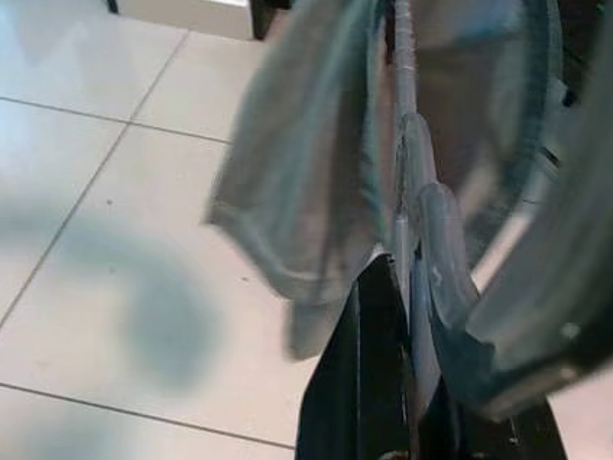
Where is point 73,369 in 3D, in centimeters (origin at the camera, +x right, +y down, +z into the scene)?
(-32.5, 19.4, 85.8)

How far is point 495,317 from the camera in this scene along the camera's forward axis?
7.0 cm

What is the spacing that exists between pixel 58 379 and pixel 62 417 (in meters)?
0.055

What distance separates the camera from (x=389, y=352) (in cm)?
7.3

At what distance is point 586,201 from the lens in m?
0.061

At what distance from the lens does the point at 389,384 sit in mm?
69

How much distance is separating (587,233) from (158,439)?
2.695 feet

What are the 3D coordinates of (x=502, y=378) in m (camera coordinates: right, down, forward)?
(0.023, 0.017, 0.067)

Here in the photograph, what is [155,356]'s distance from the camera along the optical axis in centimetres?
86.3

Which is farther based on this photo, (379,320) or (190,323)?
(190,323)

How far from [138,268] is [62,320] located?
0.420 ft

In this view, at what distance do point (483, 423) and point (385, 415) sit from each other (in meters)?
0.012

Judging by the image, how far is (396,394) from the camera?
68mm

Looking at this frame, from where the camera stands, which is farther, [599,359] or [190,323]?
[190,323]

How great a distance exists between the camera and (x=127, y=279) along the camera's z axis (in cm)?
93.4

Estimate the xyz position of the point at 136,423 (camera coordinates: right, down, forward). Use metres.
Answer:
(-0.225, 0.257, 0.815)

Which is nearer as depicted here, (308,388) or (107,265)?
(308,388)

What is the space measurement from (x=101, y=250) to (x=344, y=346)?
947 millimetres

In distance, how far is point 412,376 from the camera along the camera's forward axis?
0.074 meters

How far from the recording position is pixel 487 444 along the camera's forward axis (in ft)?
0.217
